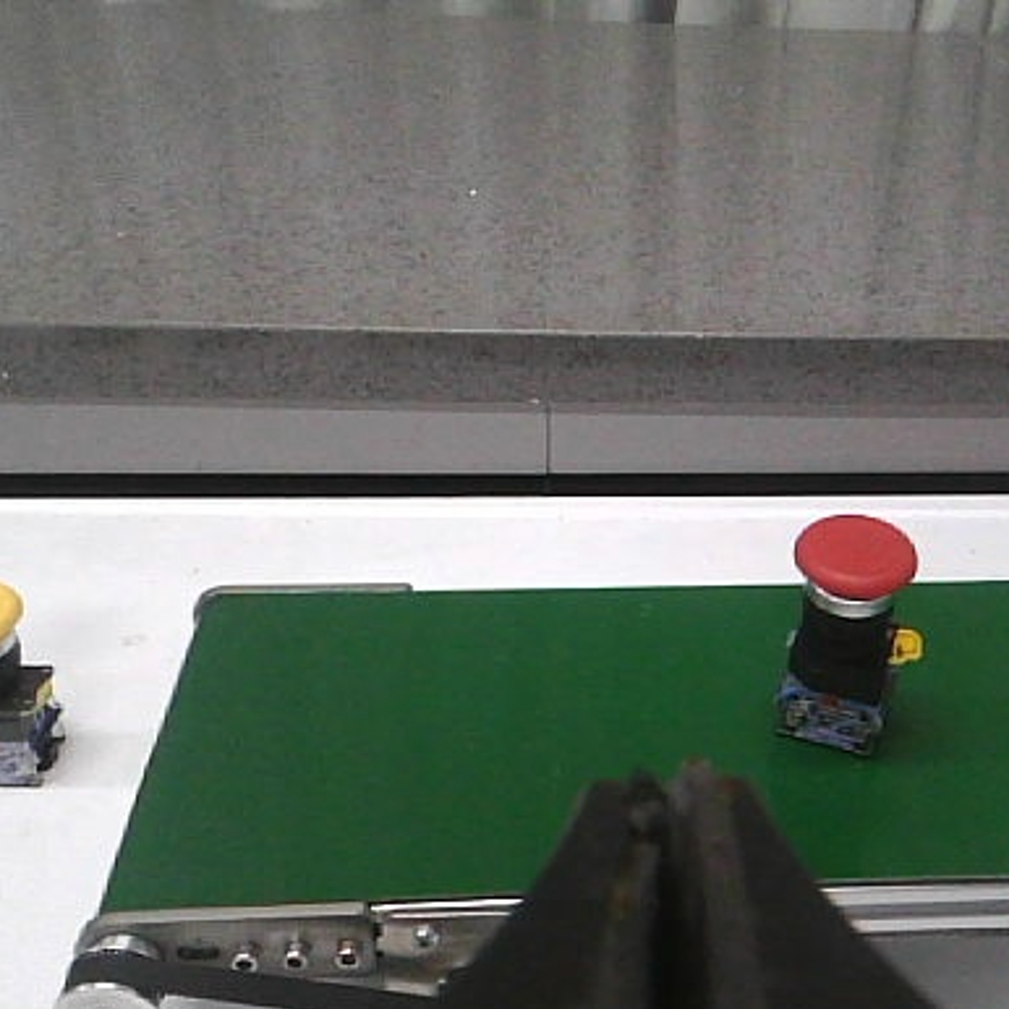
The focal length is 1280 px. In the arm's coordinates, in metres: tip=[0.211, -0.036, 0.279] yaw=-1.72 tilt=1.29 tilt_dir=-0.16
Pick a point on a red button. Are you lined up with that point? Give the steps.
Red button: pixel (856, 555)
Where the gripper would land if lowered straight down: below the picture
Gap right in the picture ≈ 0.072 m
Gap up in the picture ≈ 0.255 m
Picture right, in the arm's axes = (cos(yaw), sin(yaw)) = (cos(-1.72), sin(-1.72)) = (-0.149, -0.989)
Picture up, in the arm's axes = (-sin(yaw), cos(yaw)) = (0.989, -0.149)
Move = gap right × picture right + gap up × picture up = 0.072 × (-0.149, -0.989) + 0.255 × (0.989, -0.149) = (0.241, -0.109) m
New position = tip + move = (0.211, -0.036) + (0.241, -0.109) = (0.452, -0.145) m
Length of the move = √(0.241² + (-0.109)²) = 0.265 m
Lined up (within 0.02 m)? 0.265 ≥ 0.02, so no
